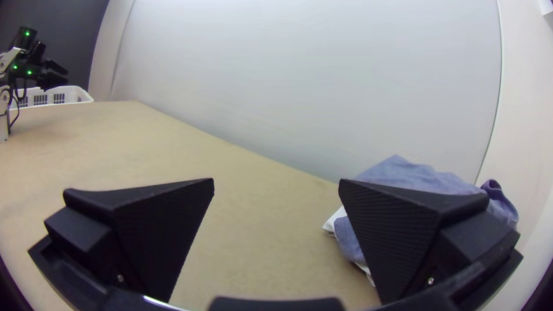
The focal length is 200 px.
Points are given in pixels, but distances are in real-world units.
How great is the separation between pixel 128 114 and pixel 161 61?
311 millimetres

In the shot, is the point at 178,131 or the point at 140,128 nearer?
the point at 140,128

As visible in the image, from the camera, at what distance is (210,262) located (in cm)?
21.0

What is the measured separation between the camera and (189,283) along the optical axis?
0.559 ft

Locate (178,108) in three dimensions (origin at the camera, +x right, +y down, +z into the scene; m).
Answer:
(-0.400, -0.182, 0.739)

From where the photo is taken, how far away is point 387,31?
0.451 meters

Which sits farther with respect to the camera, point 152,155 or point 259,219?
point 152,155

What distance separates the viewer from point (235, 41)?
0.607m

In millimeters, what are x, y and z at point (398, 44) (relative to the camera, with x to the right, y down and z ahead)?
(368, -319, 452)

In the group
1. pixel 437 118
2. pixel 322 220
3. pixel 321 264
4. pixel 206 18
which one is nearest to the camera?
pixel 321 264

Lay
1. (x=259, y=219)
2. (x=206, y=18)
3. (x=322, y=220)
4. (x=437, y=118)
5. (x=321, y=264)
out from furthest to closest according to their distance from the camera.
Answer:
(x=206, y=18) > (x=437, y=118) > (x=322, y=220) > (x=259, y=219) > (x=321, y=264)

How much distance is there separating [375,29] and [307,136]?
0.401 meters

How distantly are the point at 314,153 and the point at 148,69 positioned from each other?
33.36 inches

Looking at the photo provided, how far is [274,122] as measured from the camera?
63.1 centimetres

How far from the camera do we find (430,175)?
23.4 cm

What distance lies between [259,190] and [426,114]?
1.728ft

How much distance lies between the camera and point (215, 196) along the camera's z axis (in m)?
0.342

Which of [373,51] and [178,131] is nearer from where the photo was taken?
[373,51]

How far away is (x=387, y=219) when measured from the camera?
64 mm

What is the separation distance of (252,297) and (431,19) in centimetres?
80.1

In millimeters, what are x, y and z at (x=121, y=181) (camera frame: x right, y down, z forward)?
(-268, 53, 272)

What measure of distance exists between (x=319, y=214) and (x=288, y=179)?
0.143 m

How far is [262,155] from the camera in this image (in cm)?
66.7
